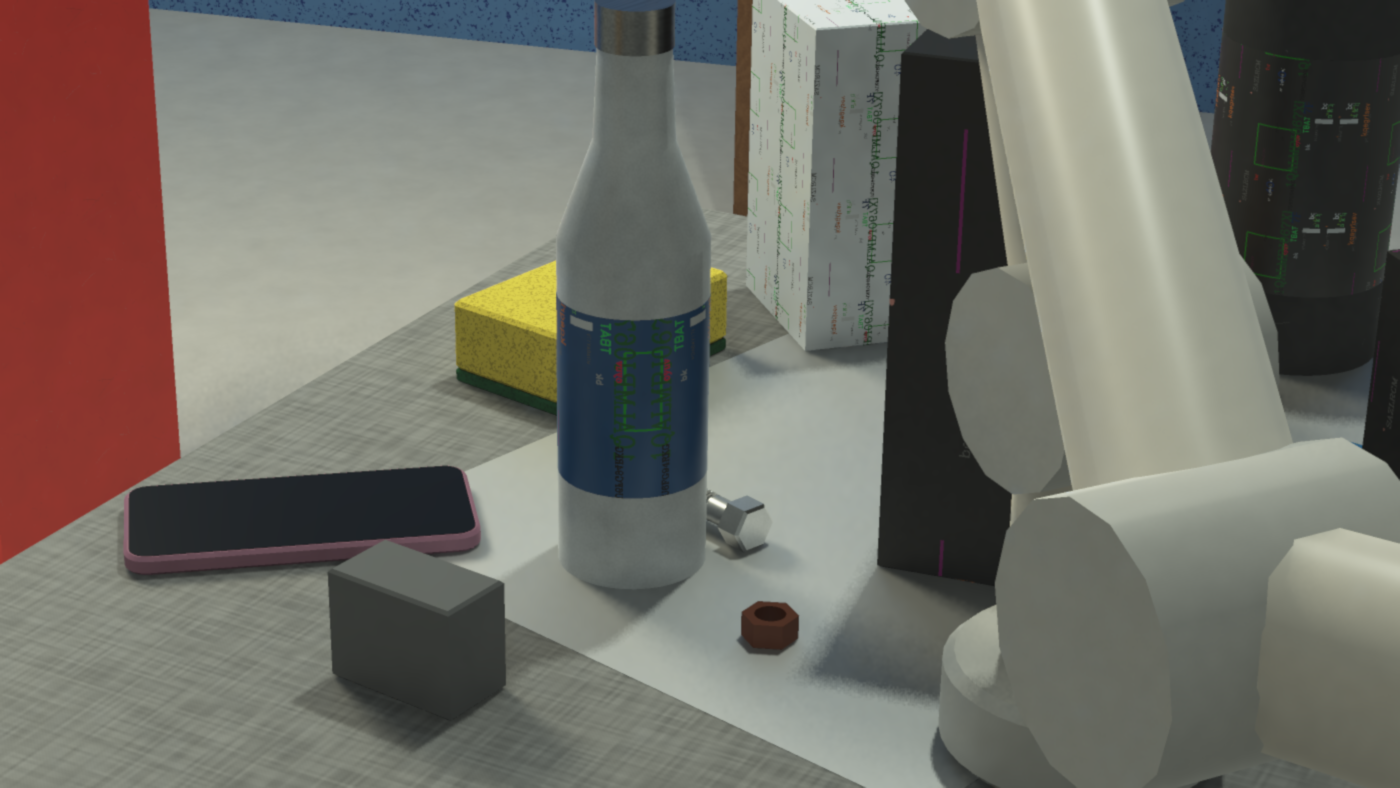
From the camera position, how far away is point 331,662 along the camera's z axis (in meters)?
0.98

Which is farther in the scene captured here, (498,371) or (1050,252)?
(498,371)

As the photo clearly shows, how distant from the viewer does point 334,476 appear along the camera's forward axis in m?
1.11

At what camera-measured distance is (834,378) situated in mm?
1238

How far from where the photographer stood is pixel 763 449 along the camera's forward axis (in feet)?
3.82

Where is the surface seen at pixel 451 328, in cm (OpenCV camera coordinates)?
(-12.2, -3.2, 128.9)

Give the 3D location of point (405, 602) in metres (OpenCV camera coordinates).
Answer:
(-0.105, 0.075, 0.939)

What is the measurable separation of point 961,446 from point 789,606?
0.307 ft

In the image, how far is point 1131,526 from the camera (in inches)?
24.35

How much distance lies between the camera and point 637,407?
101.0 cm

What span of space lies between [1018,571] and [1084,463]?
40 millimetres

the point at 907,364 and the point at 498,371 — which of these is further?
the point at 498,371

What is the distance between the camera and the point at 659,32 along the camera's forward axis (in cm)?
96.9

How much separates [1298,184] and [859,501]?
0.886ft

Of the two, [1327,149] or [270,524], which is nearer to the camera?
[270,524]

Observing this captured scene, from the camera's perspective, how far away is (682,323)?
1.00 meters

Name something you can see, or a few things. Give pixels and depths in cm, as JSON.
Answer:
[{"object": "phone", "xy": [296, 519], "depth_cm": 107.5}, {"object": "block", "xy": [417, 629], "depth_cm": 94.0}]

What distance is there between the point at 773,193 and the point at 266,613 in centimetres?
38.3
